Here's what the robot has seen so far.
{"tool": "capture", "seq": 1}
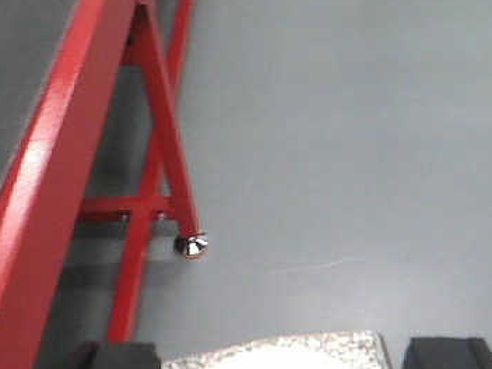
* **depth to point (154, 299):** 4.7 ft
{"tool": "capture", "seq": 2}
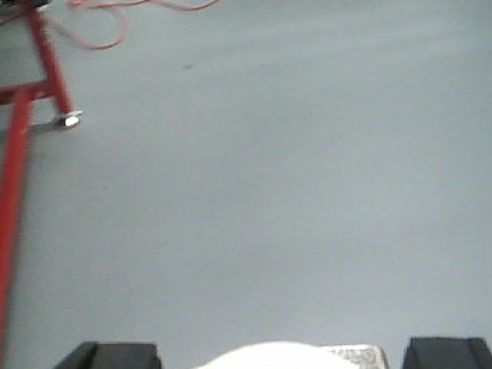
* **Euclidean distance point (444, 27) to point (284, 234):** 3.2 ft
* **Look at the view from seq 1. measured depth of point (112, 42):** 2.9 ft
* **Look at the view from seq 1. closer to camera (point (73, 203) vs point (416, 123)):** Point (73, 203)
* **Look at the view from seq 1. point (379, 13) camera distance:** 6.7 ft
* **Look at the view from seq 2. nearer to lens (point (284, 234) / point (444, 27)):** Point (284, 234)
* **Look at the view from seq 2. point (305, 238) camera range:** 5.2 ft
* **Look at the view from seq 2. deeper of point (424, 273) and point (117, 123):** Point (117, 123)
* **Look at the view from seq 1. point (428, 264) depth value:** 4.7 ft
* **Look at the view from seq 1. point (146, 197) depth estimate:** 4.9 ft
